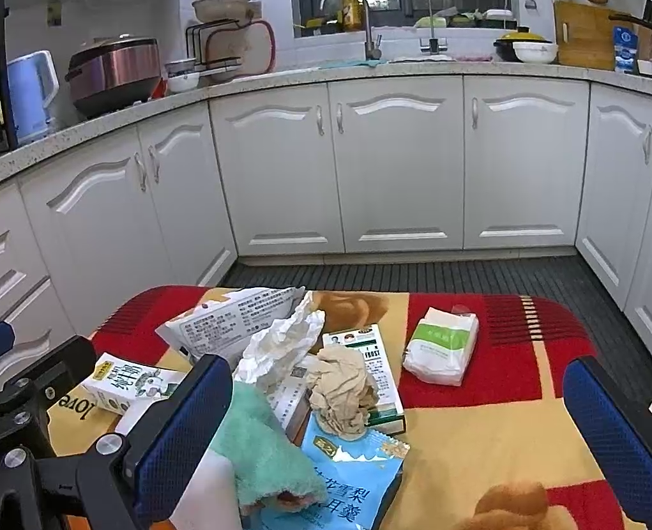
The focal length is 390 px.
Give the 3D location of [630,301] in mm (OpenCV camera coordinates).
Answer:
(895, 121, 915)

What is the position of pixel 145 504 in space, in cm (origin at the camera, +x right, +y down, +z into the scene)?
(-3.9, 4.9, 6.4)

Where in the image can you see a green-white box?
(385, 384)

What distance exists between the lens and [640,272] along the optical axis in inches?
33.66

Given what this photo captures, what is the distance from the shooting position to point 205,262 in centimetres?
138.4

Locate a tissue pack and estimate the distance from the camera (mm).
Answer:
(443, 347), 334 mm

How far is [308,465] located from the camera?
0.700 ft

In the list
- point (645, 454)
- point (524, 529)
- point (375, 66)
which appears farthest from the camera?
point (375, 66)

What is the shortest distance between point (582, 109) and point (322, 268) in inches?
45.74

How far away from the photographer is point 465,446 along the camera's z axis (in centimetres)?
25.8

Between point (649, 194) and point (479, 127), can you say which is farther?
point (479, 127)

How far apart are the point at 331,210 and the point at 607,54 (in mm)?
1305

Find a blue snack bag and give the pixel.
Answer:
(334, 516)

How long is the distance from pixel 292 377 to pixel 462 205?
1212 millimetres

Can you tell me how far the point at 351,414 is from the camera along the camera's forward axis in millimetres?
250

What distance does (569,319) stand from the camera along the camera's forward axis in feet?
1.187

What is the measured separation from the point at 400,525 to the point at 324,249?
1.356 metres

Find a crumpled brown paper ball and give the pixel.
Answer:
(343, 388)

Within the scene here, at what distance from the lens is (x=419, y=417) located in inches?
11.51

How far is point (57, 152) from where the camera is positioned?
2.191ft

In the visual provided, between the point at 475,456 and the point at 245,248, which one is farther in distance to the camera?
the point at 245,248
